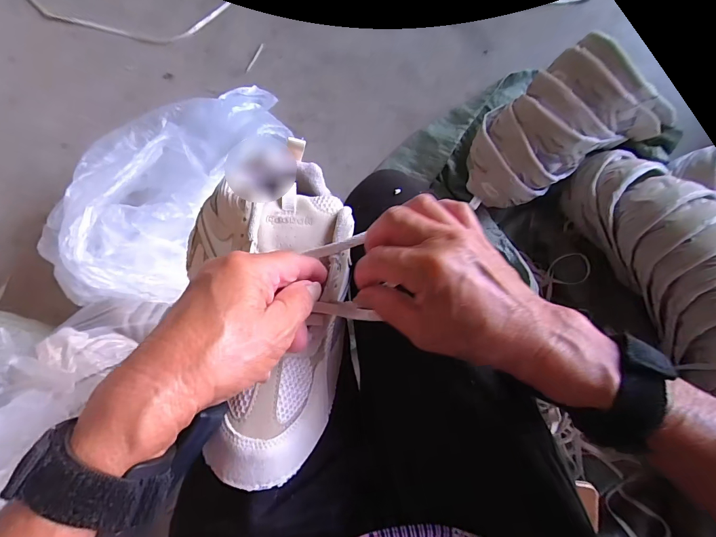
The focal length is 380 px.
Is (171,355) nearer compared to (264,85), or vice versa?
(171,355)

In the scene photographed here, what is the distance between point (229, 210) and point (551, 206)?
0.564 metres

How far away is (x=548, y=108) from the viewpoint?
0.562 metres

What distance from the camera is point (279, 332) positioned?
202 millimetres

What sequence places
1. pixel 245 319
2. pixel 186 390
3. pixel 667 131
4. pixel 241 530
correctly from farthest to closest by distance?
pixel 667 131
pixel 241 530
pixel 245 319
pixel 186 390

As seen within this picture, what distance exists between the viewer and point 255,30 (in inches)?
30.56

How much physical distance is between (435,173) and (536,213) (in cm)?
19.0

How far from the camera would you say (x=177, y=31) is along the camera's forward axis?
0.785m

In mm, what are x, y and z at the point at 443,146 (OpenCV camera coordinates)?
(158, -225, 699)

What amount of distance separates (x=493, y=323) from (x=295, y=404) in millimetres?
140

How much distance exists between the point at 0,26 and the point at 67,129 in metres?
0.300

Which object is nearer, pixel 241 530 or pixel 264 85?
pixel 241 530

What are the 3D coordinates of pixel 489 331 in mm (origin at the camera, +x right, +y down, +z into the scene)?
(72, 35, 209)

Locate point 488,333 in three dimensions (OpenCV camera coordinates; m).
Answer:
(0.072, 0.036, 0.209)

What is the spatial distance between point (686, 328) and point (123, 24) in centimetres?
114.3

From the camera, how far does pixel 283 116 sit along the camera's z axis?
77.0 cm

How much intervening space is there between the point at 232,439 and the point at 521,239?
0.589m

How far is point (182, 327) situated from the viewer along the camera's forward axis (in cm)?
18.0

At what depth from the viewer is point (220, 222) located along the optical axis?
29.2cm

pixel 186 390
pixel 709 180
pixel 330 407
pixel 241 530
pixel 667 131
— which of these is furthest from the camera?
pixel 667 131

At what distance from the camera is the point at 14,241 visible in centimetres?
70.9

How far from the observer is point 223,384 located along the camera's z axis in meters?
0.179
